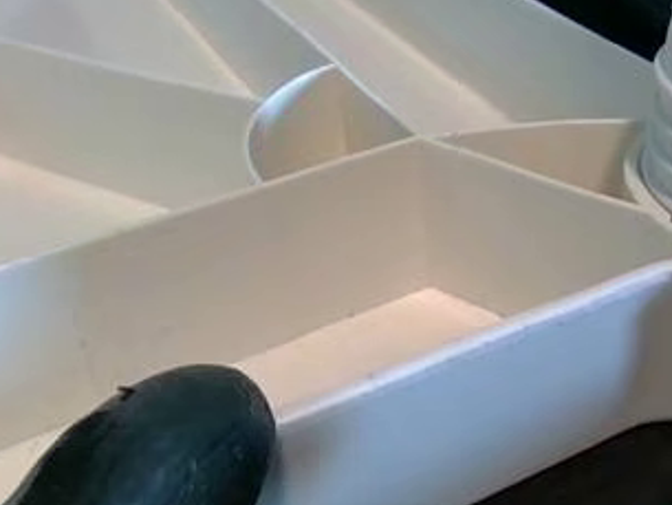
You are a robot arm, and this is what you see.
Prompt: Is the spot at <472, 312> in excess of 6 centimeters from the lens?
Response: yes

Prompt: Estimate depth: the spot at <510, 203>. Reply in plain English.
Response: The camera's distance to the spot at <510, 203> comes out to 13.7 centimeters.

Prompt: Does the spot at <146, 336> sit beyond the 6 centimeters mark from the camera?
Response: yes

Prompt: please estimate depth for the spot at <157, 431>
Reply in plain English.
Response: The spot at <157, 431> is at a depth of 7.8 centimeters.

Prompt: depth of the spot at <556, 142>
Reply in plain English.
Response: From where the picture was taken, the spot at <556, 142> is about 14.6 centimeters away.

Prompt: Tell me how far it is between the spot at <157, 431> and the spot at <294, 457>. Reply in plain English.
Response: The segment joining the spot at <157, 431> and the spot at <294, 457> has a length of 2.4 centimeters.

